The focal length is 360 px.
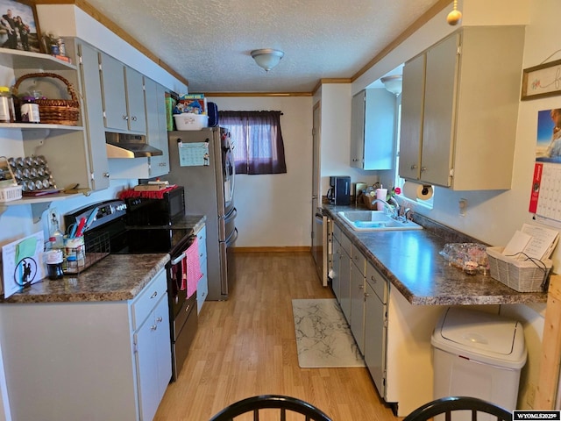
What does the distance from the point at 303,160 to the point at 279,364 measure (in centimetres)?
325

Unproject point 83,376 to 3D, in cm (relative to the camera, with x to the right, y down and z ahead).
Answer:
(-95, 80, 173)

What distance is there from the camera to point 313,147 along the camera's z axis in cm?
509

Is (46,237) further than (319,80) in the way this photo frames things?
No

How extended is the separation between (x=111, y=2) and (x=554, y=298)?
8.72 feet

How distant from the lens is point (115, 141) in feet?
8.11

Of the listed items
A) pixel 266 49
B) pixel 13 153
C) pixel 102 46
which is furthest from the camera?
pixel 266 49

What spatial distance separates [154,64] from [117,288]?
2.24 m

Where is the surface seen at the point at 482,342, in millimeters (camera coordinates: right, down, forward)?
(938, 612, 1657)

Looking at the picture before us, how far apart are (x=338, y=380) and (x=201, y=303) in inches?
57.8

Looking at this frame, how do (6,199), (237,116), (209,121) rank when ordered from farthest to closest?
(237,116) > (209,121) > (6,199)

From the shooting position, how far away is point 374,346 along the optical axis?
2215 millimetres

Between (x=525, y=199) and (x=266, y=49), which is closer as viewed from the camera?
(x=525, y=199)

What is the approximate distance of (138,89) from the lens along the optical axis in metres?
2.72

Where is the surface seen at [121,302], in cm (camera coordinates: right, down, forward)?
(-75, 43, 169)

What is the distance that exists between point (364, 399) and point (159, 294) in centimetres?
143

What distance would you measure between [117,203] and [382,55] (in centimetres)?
254

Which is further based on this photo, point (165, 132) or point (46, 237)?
point (165, 132)

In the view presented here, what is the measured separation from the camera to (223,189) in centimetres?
362

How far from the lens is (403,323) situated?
6.49ft

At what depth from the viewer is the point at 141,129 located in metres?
2.76

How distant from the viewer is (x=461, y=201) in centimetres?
235

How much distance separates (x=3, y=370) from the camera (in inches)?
67.2
